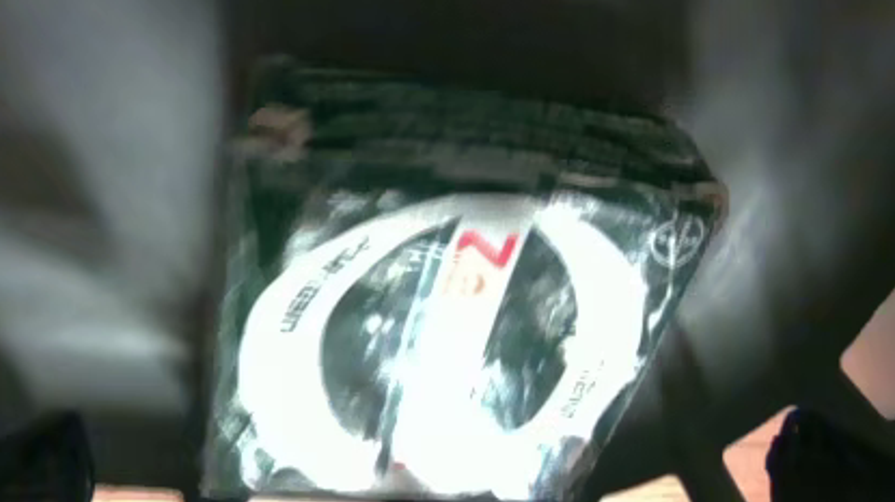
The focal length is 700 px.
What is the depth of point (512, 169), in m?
0.085
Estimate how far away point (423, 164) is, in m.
0.083
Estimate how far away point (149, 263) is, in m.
0.112
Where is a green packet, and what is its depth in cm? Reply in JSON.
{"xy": [471, 227], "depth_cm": 8.6}
